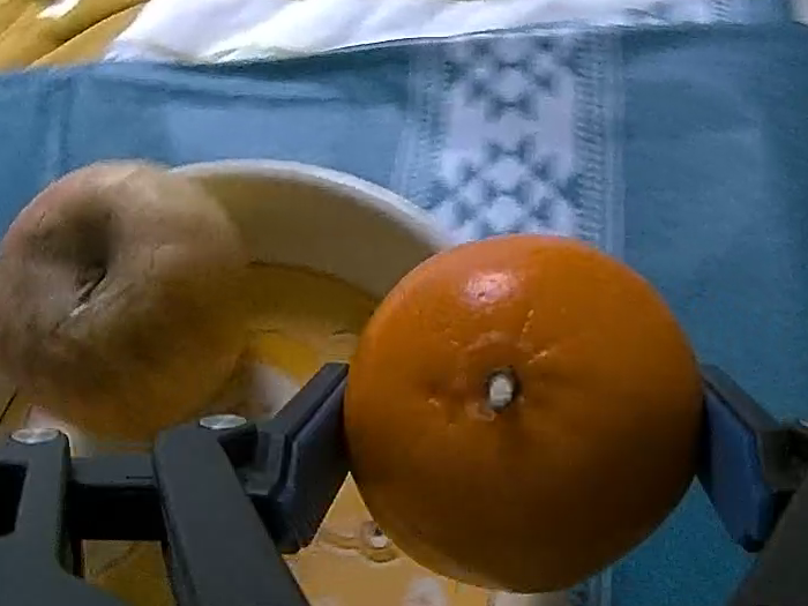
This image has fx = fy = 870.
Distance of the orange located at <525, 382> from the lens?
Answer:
Roughly 11.2 centimeters from the viewpoint.
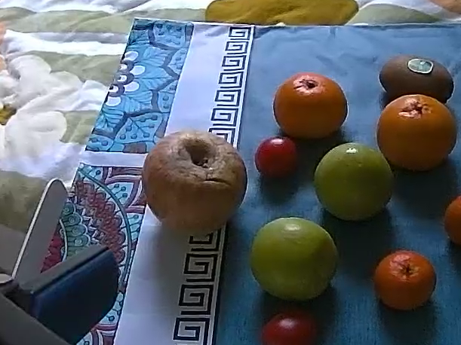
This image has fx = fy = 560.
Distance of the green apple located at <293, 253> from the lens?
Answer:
Roughly 33.3 centimeters from the viewpoint.
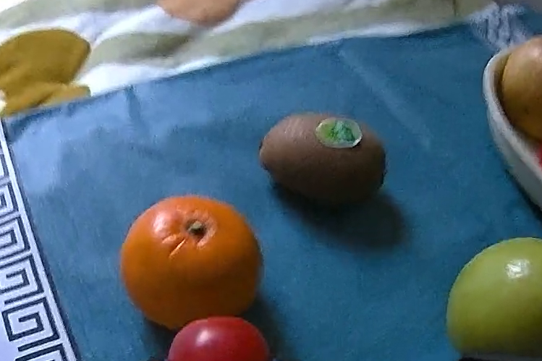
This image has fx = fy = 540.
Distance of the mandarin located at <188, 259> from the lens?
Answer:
Roughly 20.6 centimeters from the viewpoint.
